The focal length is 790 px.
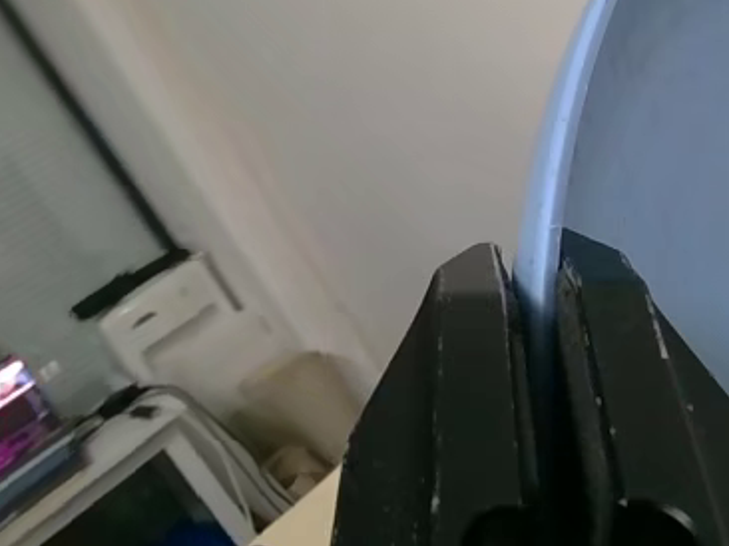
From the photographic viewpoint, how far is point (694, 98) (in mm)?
123

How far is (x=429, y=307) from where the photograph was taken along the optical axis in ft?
0.25

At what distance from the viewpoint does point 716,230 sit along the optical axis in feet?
0.41

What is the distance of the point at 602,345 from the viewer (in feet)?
0.23

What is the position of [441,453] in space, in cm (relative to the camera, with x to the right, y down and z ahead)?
(0.6, 1.4, 6.4)

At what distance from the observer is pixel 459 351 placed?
7.1 centimetres

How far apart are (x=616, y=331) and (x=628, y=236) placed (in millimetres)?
48

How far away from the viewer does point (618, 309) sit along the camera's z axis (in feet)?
0.24

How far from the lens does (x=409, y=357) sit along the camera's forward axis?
2.92 inches

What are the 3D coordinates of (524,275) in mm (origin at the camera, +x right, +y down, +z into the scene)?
(17, 0, 83)

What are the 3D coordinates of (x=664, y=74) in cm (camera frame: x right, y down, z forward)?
(4.8, -3.1, 11.9)

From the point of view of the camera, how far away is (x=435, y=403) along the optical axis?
0.07 m

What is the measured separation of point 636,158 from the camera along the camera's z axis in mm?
116
